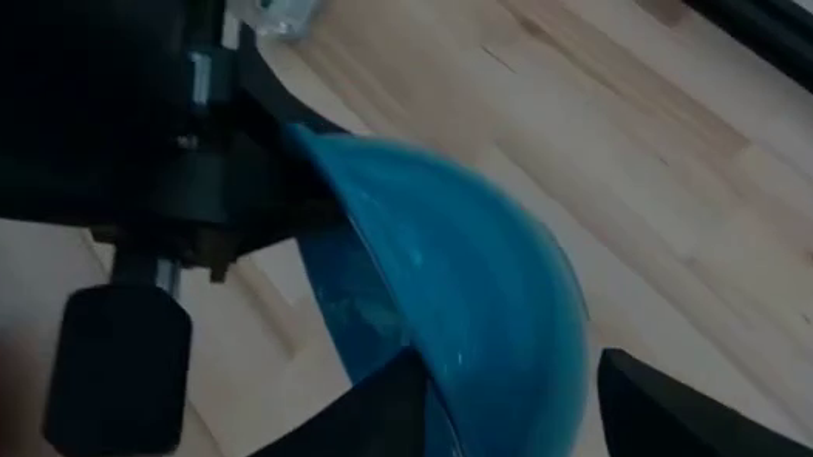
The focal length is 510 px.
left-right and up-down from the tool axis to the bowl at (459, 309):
left: 1.2 centimetres; up: 1.3 centimetres
